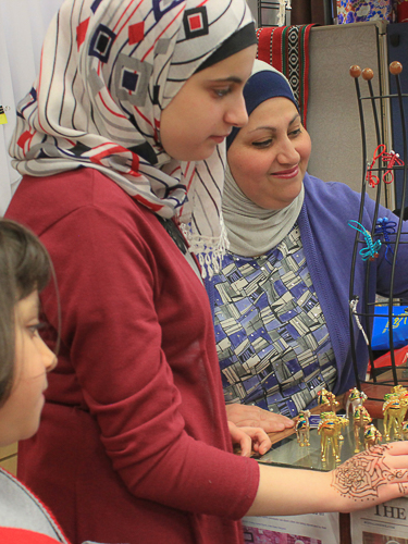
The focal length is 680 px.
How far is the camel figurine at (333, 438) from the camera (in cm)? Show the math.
Endpoints: (334, 411), (323, 466)
Actual size ≈ 8.9 cm
Apparent size = sqrt((334 - 323)^2 + (466 - 411)^2) = 56 px
Depth = focal length * actual size / apparent size = 680 * 8.9 / 56 = 108.1 cm
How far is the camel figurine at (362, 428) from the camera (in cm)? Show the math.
Endpoints: (361, 405), (364, 449)
Actual size ≈ 7.3 cm
Apparent size = sqrt((364 - 361)^2 + (449 - 405)^2) = 44 px
Depth = focal length * actual size / apparent size = 680 * 7.3 / 44 = 112.8 cm
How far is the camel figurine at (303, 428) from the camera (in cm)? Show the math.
Endpoints: (303, 410), (302, 446)
Actual size ≈ 6.0 cm
Apparent size = sqrt((303 - 302)^2 + (446 - 410)^2) = 36 px
Depth = focal length * actual size / apparent size = 680 * 6.0 / 36 = 113.3 cm
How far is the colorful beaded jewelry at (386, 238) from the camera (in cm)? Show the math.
Endpoints: (392, 220), (386, 261)
Actual size ≈ 8.0 cm
Apparent size = sqrt((392 - 386)^2 + (261 - 220)^2) = 41 px
Depth = focal length * actual size / apparent size = 680 * 8.0 / 41 = 132.7 cm
